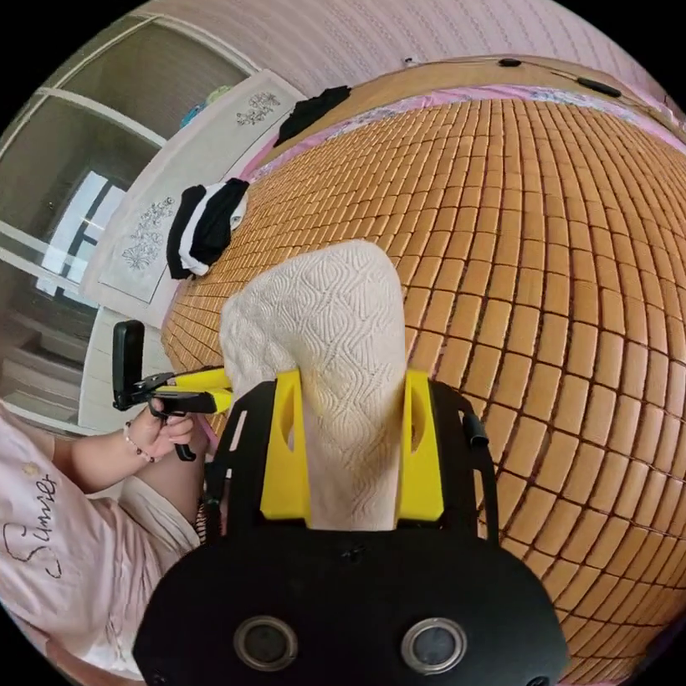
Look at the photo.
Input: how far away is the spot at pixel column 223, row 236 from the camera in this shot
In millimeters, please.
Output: 671 mm.
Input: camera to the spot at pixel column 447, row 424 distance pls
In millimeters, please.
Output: 79 mm.
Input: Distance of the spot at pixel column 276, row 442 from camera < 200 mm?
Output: Yes.
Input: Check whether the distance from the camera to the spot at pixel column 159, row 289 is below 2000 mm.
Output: Yes.
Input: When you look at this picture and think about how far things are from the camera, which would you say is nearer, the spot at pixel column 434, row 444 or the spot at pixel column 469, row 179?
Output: The spot at pixel column 434, row 444.
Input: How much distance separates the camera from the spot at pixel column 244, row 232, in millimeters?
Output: 628 mm.
